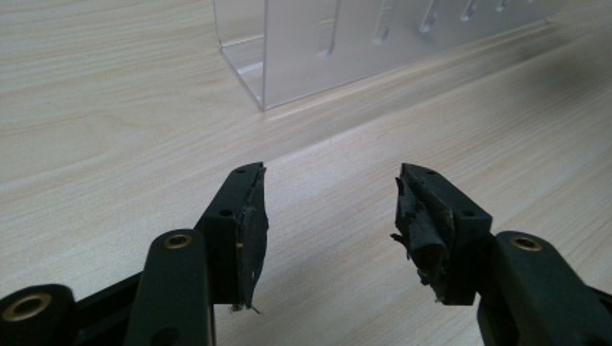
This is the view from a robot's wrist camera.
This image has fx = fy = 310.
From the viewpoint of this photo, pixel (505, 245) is 66 millimeters away.
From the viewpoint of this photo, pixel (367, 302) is 128 millimeters away.
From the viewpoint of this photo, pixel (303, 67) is 165 millimeters away.
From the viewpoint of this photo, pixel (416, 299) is 131 millimeters away.
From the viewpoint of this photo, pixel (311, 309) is 124 millimeters away.
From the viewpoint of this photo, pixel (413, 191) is 95 millimeters away.
